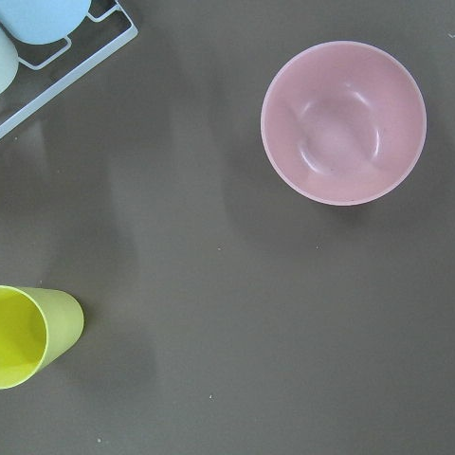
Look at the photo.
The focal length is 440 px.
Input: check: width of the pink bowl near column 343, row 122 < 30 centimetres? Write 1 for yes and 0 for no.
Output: 1
